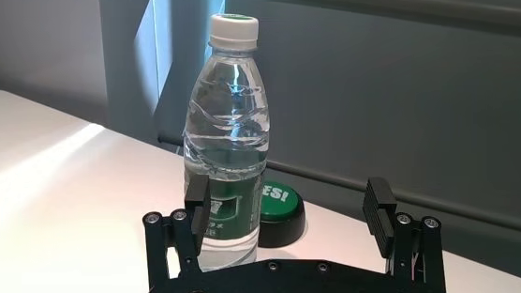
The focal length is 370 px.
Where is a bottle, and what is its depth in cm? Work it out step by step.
Location: (227, 128)
Opposite edges: (183, 140), (268, 144)
Size in pixels = sqrt((268 - 183)^2 + (144 - 140)^2) = 85 px
Physical size: about 5.6 cm
Depth = focal length * physical size / size in pixels = 370 * 5.6 / 85 = 24.4 cm
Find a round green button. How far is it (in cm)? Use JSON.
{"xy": [278, 198], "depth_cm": 38.6}
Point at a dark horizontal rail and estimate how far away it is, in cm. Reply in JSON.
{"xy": [474, 14], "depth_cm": 53.3}
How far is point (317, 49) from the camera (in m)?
0.886
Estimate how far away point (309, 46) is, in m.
0.890
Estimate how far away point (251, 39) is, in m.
0.226
